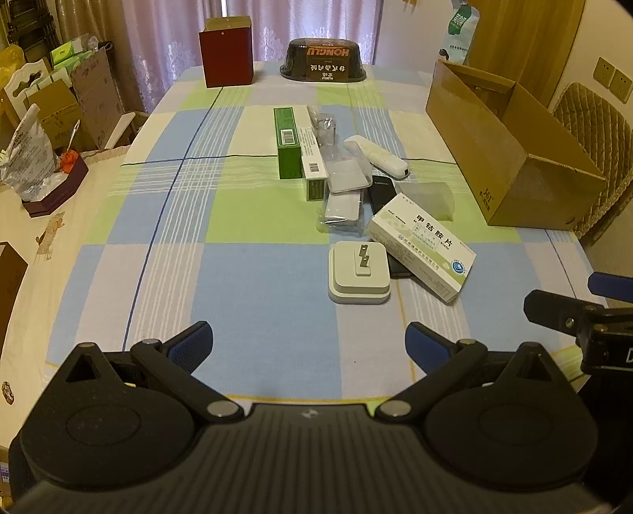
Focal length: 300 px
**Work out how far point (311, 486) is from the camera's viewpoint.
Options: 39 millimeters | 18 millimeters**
39 millimeters

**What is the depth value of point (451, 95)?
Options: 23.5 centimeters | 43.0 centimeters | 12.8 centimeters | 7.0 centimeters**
43.0 centimeters

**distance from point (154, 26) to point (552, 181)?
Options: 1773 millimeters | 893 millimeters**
1773 millimeters

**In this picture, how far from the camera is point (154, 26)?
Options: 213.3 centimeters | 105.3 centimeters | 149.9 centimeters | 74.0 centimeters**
105.3 centimeters

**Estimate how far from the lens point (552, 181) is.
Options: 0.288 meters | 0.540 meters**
0.288 meters

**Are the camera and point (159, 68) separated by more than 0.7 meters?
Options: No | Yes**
Yes

